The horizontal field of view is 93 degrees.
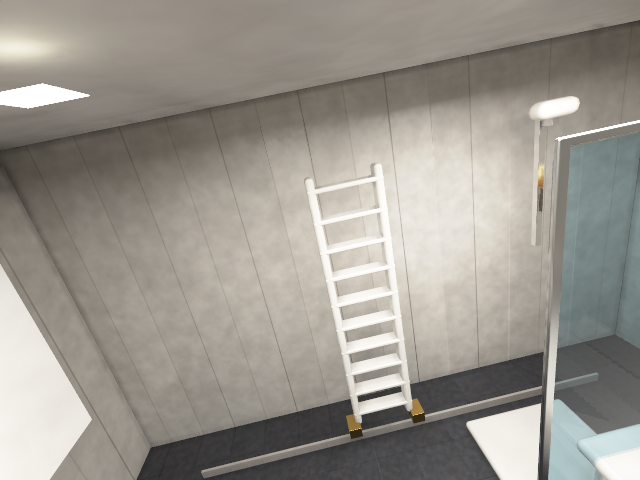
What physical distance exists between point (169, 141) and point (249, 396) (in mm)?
2241

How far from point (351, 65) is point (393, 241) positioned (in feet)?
4.335

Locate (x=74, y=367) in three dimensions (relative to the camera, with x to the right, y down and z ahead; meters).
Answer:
(-1.777, 0.923, 2.190)

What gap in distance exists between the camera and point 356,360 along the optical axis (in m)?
2.759

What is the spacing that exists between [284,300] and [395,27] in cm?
197.1

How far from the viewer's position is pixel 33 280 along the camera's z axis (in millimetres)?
2024

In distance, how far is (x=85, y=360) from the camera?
7.547 feet

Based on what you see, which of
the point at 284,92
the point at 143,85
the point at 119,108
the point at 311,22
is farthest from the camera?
the point at 284,92

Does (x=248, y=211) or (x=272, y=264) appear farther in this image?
(x=272, y=264)

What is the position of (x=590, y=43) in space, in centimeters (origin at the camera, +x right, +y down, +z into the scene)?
(190.7, -138.5, 213.3)

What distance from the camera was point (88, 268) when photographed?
2249 mm

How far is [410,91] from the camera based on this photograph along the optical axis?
6.910ft

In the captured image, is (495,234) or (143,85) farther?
(495,234)

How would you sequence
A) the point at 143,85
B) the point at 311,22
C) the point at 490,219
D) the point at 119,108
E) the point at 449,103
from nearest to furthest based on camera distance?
the point at 311,22 < the point at 143,85 < the point at 119,108 < the point at 449,103 < the point at 490,219

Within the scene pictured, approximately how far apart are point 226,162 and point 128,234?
2.946 feet

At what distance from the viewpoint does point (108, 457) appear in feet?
7.588

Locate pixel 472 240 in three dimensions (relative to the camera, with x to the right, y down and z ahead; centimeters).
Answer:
(126.5, 0.4, 250.9)

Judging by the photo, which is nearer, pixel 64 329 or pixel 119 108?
pixel 119 108

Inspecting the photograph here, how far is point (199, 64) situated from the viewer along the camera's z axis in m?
1.067

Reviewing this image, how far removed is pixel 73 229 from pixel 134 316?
2.556 feet

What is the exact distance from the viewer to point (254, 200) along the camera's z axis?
222.3 cm

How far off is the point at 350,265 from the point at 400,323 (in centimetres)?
64.6

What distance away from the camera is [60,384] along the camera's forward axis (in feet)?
4.417
